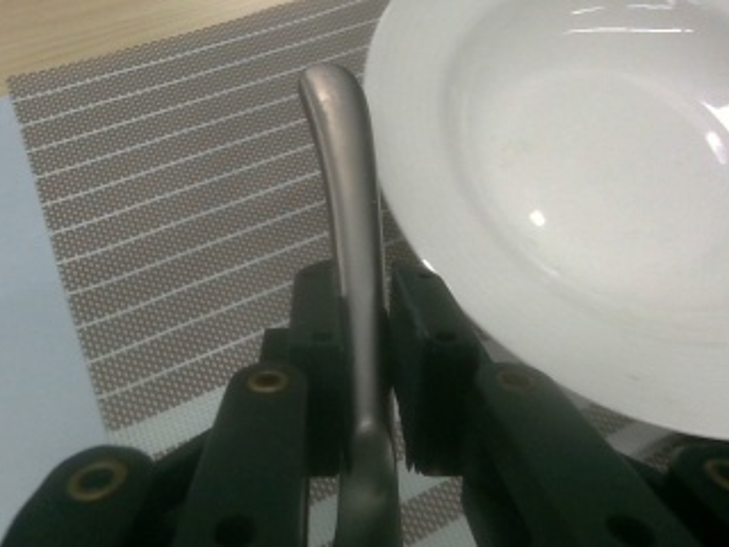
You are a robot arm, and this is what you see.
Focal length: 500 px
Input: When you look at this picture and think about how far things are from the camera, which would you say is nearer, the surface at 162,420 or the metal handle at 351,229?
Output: The metal handle at 351,229.
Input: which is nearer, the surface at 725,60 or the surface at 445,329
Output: The surface at 445,329, I think.
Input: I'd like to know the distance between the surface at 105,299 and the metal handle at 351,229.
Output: They're about 11.1 centimeters apart.
